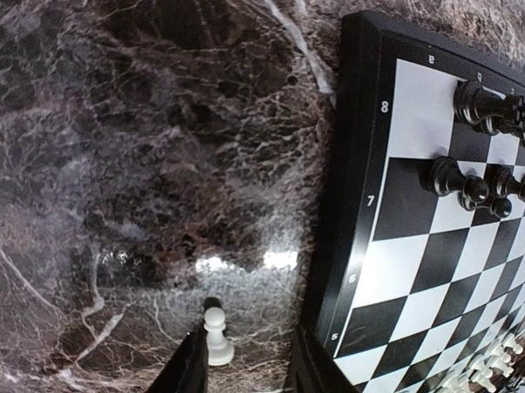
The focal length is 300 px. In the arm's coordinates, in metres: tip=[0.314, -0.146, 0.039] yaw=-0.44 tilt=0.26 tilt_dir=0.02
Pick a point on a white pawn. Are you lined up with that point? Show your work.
White pawn: at (220, 348)
Where the gripper would land: (234, 298)
Error right in the image ≈ -0.009 m
Error up in the image ≈ -0.026 m
Image right, in the arm's axes = (cos(yaw), sin(yaw)) = (cos(-0.44), sin(-0.44)) = (0.905, -0.426)
Image up, in the arm's axes = (-sin(yaw), cos(yaw)) = (0.426, 0.905)
Move = error right * image right + error up * image up = -0.009 * (0.905, -0.426) + (-0.026) * (0.426, 0.905) = (-0.019, -0.020) m
New position = tip + move = (0.314, -0.146) + (-0.019, -0.020) = (0.295, -0.166) m
Length of the move = sqrt((-0.019)^2 + (-0.020)^2) = 0.028 m
Lined up (within 0.02 m)? 0.028 >= 0.02, so no
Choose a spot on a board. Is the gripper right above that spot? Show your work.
Board: at (418, 283)
Where the gripper would land: (234, 298)
Error right in the image ≈ 0.081 m
Error up in the image ≈ -0.001 m
Image right, in the arm's axes = (cos(yaw), sin(yaw)) = (cos(-0.44), sin(-0.44)) = (0.905, -0.426)
Image up, in the arm's axes = (-sin(yaw), cos(yaw)) = (0.426, 0.905)
Move = error right * image right + error up * image up = 0.081 * (0.905, -0.426) + (-0.001) * (0.426, 0.905) = (0.073, -0.035) m
New position = tip + move = (0.314, -0.146) + (0.073, -0.035) = (0.387, -0.181) m
Length of the move = sqrt(0.073^2 + (-0.035)^2) = 0.081 m
Lined up (within 0.02 m)? 0.081 >= 0.02, so no
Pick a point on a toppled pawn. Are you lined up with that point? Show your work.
Toppled pawn: at (445, 179)
Where the gripper would land: (234, 298)
Error right in the image ≈ 0.075 m
Error up in the image ≈ 0.051 m
Image right, in the arm's axes = (cos(yaw), sin(yaw)) = (cos(-0.44), sin(-0.44)) = (0.905, -0.426)
Image up, in the arm's axes = (-sin(yaw), cos(yaw)) = (0.426, 0.905)
Move = error right * image right + error up * image up = 0.075 * (0.905, -0.426) + 0.051 * (0.426, 0.905) = (0.090, 0.014) m
New position = tip + move = (0.314, -0.146) + (0.090, 0.014) = (0.404, -0.132) m
Length of the move = sqrt(0.090^2 + 0.014^2) = 0.091 m
Lined up (within 0.02 m)? 0.091 >= 0.02, so no
